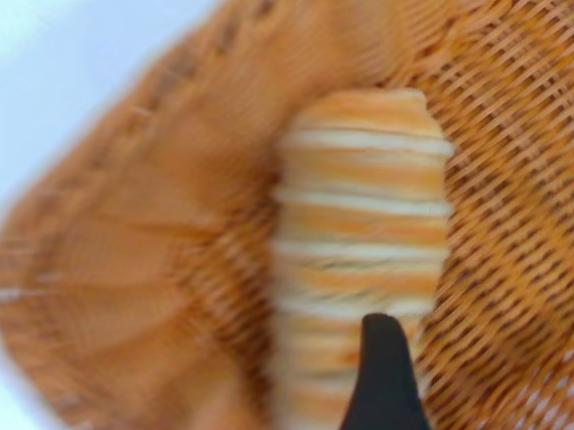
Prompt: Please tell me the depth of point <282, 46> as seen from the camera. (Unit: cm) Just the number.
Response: 23.3

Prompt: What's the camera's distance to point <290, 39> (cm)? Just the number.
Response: 23.3

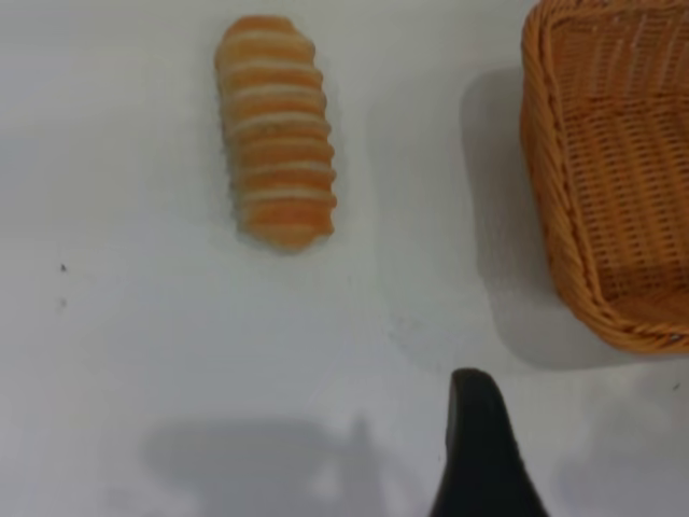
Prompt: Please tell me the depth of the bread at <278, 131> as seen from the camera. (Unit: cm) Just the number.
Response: 34.0

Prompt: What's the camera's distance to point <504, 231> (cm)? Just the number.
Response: 40.2

